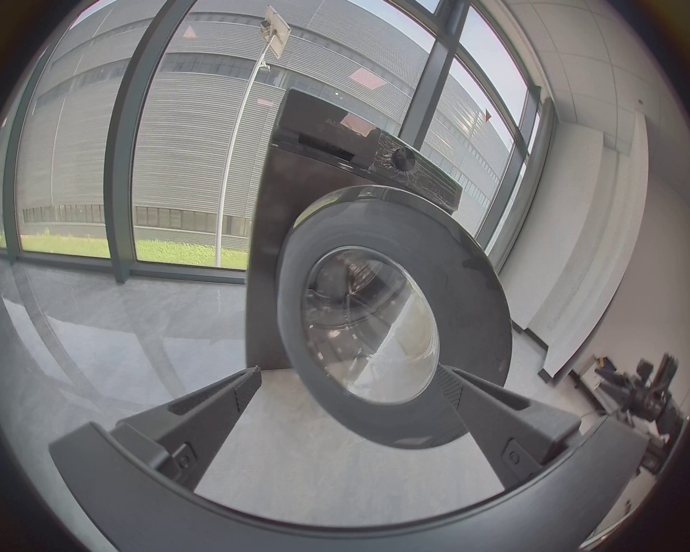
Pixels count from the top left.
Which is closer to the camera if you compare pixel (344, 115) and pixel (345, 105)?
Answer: Pixel (344, 115), by the look of it.
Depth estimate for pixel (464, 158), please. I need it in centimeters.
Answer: The depth is 116.7 cm.
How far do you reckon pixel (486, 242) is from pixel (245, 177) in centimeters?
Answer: Close to 229.8 cm.
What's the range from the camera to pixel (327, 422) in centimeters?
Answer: About 53.2 cm.
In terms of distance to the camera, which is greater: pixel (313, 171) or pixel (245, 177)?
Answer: Pixel (245, 177) is further.
